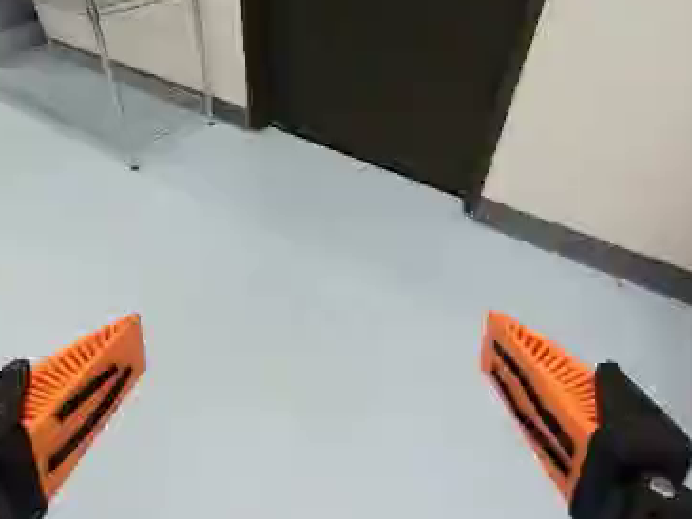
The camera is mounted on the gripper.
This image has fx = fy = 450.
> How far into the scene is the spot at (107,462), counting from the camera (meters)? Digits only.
0.850
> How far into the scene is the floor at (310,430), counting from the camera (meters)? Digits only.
0.936
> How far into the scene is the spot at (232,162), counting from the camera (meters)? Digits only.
1.569
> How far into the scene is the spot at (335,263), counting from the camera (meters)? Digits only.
1.265
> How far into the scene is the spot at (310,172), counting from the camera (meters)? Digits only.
1.557
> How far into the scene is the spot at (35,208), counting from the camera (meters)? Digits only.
1.326
